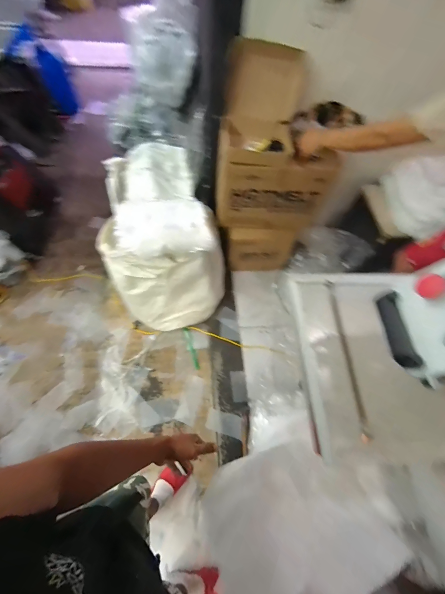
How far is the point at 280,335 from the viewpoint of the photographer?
145.8 cm

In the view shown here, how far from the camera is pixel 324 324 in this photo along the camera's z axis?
59.0 cm

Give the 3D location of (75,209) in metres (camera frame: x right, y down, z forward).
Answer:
(-1.096, -0.650, 1.922)

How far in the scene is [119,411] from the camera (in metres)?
1.370

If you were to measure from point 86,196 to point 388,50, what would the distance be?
1897 millimetres

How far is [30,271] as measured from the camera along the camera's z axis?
1635 millimetres

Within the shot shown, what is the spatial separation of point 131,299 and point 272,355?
832 millimetres

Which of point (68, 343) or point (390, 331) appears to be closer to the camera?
point (390, 331)

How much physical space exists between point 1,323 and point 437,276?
6.462 ft

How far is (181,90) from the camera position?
78.99 inches

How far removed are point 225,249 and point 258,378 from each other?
2.640 ft

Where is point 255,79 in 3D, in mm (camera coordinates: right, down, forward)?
(139, -927, 1125)

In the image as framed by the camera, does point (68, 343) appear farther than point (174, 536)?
Yes

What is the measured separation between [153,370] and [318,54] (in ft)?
5.335

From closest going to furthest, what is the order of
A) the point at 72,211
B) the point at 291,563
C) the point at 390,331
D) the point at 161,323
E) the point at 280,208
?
the point at 390,331
the point at 291,563
the point at 280,208
the point at 161,323
the point at 72,211

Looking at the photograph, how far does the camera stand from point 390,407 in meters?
0.536

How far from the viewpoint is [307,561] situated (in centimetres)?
54.1

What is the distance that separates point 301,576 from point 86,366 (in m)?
1.351

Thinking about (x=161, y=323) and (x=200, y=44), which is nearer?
(x=161, y=323)

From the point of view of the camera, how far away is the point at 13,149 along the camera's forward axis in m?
1.730

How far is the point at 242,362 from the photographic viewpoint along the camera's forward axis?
1.431 metres

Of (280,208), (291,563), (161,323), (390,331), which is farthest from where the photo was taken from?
(161,323)

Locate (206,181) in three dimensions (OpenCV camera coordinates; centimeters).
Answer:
(-10.3, -73.2, 166.0)
